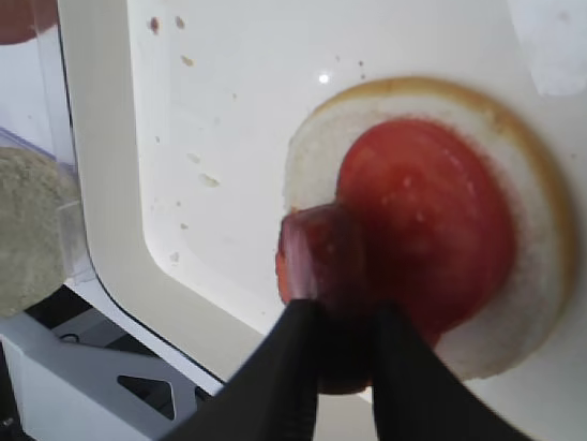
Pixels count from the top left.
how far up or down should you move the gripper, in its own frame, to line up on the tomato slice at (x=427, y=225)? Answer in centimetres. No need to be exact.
2 cm up

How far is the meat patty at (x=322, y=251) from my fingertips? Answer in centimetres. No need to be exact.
2 cm

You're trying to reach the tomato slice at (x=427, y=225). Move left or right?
Right

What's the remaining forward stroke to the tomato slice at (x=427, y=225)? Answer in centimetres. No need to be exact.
2 cm

